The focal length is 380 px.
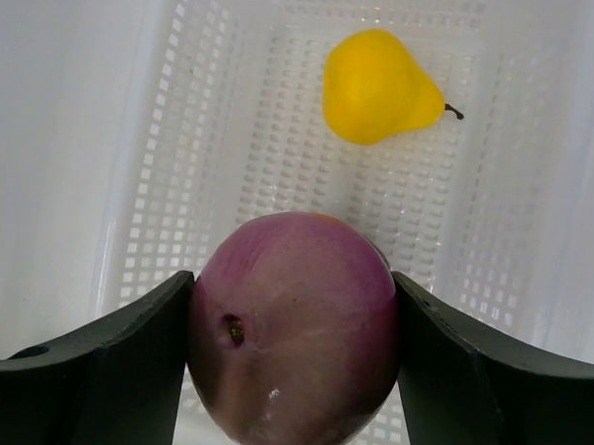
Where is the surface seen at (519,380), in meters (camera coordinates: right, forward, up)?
(0.038, 0.063, -0.027)

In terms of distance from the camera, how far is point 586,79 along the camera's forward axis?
7.41 inches

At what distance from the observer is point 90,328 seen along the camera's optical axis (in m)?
0.09

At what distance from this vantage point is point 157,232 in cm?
27.9

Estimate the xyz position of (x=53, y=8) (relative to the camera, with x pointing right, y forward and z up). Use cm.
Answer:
(-24.9, 39.2, 21.9)

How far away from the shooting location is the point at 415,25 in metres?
0.29

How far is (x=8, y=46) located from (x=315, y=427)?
0.49 meters

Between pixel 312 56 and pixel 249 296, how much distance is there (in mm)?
269

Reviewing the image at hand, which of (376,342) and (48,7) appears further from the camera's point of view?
(48,7)

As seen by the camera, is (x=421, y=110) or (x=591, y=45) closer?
(x=591, y=45)

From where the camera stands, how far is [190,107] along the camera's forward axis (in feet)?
0.93

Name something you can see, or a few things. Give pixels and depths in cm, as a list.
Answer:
- pinkish onion (293, 331): 10.1 cm
- yellow pear (376, 88): 24.4 cm

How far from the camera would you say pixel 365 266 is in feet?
0.37

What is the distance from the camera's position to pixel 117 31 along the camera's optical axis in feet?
1.22

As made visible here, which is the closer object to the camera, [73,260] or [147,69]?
[147,69]

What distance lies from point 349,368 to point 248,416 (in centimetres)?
3.1

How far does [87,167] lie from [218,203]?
15.1 cm

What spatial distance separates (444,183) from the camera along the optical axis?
292 millimetres
